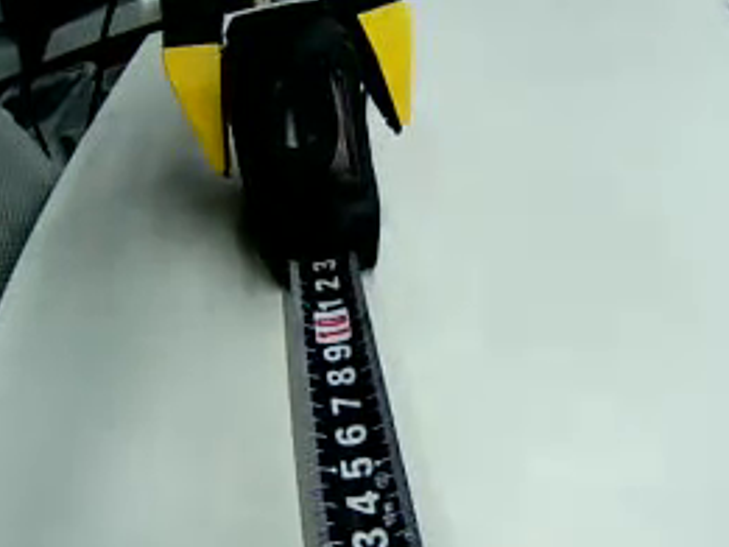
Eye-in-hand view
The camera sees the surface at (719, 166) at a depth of 9.6 inches.
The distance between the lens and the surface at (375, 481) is 5.4 inches.
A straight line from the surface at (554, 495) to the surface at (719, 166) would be 7.7 inches long.
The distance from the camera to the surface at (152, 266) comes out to 9.0 inches.
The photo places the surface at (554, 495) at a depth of 5.4 inches.
